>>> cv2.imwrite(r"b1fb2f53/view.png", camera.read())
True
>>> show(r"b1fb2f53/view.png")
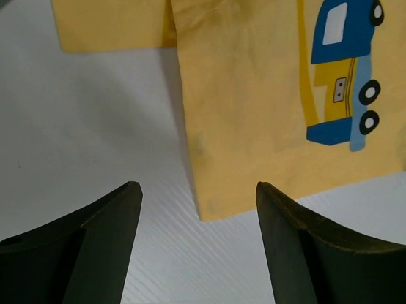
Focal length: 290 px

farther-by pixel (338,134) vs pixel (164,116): 0.033 meters.
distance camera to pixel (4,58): 0.151 meters.
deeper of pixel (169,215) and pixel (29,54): Pixel (169,215).
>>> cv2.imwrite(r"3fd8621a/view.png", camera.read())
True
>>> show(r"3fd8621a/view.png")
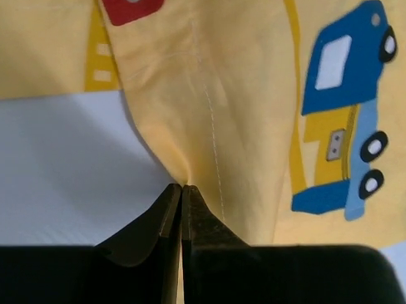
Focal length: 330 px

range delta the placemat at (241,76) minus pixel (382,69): -0.026 meters.
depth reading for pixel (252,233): 0.162 meters.
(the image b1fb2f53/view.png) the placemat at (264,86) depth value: 0.183 meters.
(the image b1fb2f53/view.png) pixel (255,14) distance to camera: 0.165 meters.
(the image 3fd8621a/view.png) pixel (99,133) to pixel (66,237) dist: 0.048 meters.
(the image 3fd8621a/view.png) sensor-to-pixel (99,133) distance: 0.133 meters.
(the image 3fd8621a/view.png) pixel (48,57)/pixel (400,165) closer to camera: Pixel (48,57).
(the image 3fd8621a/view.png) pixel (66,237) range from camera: 0.139 meters.
